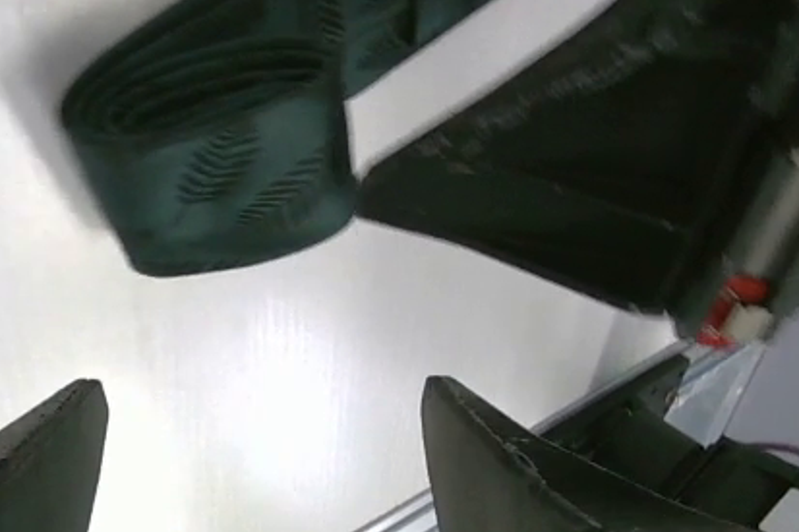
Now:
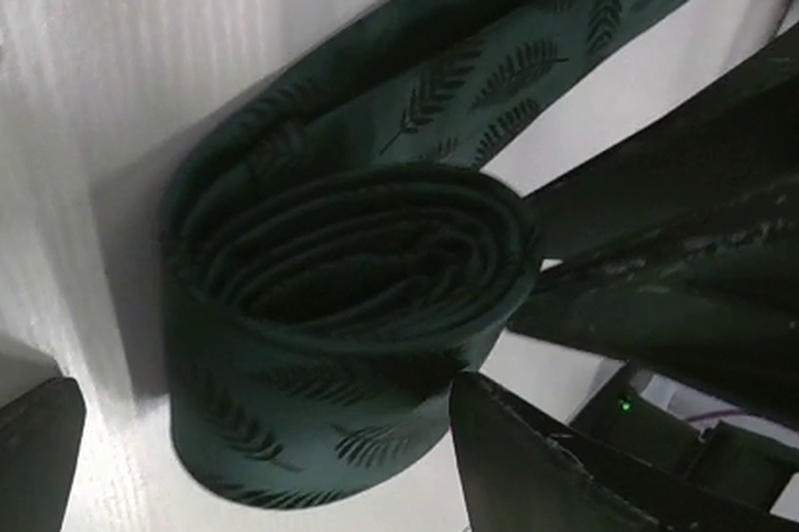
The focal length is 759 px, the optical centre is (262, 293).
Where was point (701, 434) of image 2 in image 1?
[703, 449]
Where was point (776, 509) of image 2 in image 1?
[764, 524]
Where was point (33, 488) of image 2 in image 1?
on the gripper
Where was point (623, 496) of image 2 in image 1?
on the gripper
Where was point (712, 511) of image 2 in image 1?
on the gripper
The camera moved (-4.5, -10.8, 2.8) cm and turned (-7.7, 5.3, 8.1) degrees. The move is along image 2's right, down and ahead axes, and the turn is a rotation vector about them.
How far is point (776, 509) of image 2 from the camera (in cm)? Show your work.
Same point in image 1: (764, 524)
Lens distortion: too large to triangulate
Estimated depth ≈ 47.8 cm
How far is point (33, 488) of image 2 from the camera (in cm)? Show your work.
Same point in image 1: it moves with the camera, so can't triangulate
Estimated depth ≈ 12.3 cm
